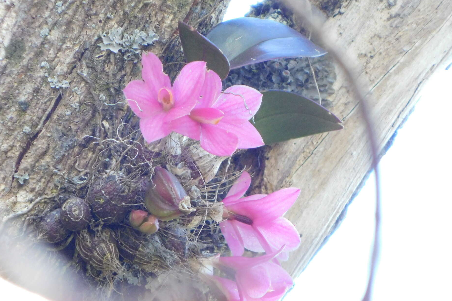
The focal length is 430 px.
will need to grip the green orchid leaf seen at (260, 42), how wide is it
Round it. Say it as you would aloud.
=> Two centimetres
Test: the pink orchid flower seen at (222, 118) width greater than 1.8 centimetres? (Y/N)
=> Y
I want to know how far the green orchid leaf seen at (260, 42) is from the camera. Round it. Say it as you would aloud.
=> Twenty-one centimetres
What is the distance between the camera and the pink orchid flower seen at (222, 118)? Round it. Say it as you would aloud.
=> Eighteen centimetres
